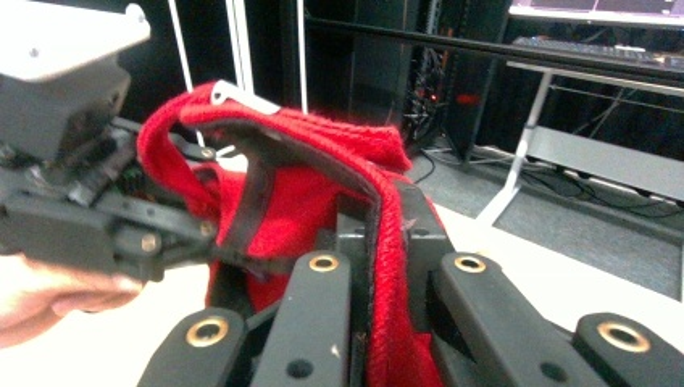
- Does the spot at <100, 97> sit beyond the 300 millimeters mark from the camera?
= No
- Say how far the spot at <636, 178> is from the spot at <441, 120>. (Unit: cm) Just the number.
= 104.4
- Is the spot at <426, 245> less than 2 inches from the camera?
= No
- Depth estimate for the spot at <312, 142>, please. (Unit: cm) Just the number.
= 8.9
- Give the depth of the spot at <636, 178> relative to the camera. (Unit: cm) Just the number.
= 145.2
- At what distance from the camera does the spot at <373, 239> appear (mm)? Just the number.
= 82
